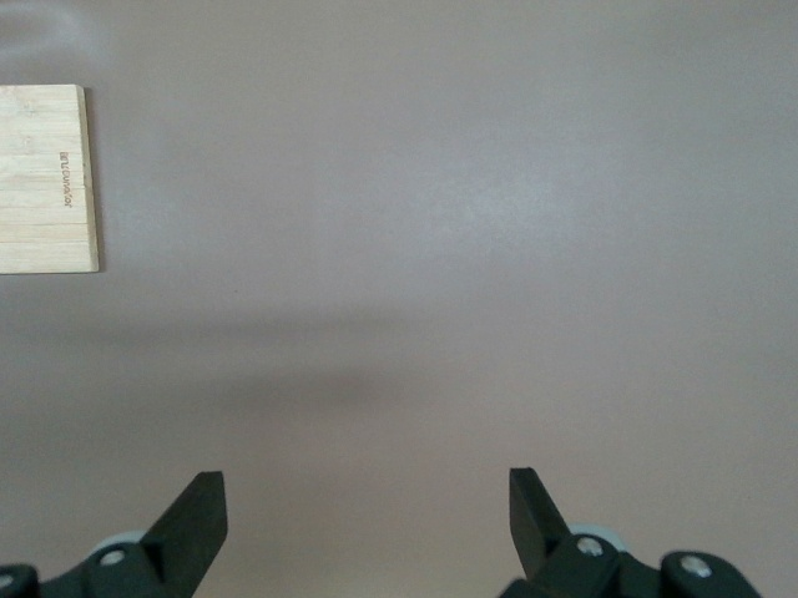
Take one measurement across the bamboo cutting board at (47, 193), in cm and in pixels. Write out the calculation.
Real size ≈ 23.5 cm
Endpoints: (45, 86), (49, 272)
Size in pixels = √((49 - 45)² + (272 - 86)²) = 186 px
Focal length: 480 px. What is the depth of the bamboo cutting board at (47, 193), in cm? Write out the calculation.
Depth = focal length · real size / size in pixels = 480 · 23.5 / 186 = 60.6 cm
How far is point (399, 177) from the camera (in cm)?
61.6
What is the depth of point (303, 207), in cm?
62.4
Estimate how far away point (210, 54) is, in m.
0.607
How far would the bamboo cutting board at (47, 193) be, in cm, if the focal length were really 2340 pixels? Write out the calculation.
Depth = focal length · real size / size in pixels = 2340 · 23.5 / 186 = 295.6 cm
